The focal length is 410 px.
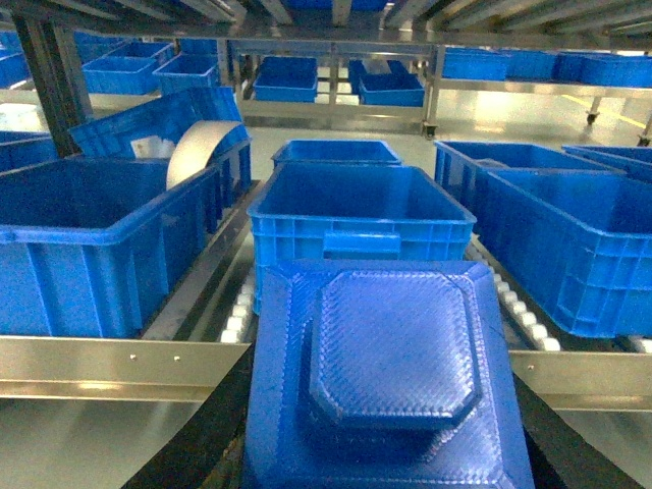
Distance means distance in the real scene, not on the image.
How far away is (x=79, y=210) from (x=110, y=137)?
18.5cm

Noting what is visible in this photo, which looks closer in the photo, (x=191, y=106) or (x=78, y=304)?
(x=78, y=304)

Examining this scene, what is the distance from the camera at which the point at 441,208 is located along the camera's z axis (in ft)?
2.378

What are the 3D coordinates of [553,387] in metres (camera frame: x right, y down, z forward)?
(0.300, 0.187, 0.566)

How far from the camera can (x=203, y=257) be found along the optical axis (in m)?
0.822

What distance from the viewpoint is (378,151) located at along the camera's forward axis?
4.461 ft

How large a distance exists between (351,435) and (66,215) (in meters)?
1.050

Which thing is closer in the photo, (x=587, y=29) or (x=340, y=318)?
(x=340, y=318)

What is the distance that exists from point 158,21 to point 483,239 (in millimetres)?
1064

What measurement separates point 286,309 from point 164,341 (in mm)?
519

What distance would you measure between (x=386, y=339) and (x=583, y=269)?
0.618m

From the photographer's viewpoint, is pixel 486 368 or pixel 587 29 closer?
pixel 486 368

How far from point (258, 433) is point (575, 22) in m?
1.285

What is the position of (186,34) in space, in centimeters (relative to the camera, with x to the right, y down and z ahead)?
(-41.8, -61.2, 114.4)

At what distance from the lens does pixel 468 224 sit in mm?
564

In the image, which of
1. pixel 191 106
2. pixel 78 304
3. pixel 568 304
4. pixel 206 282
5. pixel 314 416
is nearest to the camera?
pixel 314 416

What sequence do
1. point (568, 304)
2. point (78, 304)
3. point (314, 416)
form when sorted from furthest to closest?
point (568, 304) → point (78, 304) → point (314, 416)

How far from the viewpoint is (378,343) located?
0.063 m

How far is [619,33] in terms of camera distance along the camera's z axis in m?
1.144

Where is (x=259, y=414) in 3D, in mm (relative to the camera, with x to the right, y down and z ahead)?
(-12, 25, 63)

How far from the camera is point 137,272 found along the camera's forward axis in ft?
1.841

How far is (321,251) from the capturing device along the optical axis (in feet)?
1.902

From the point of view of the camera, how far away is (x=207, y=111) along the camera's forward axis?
981 millimetres
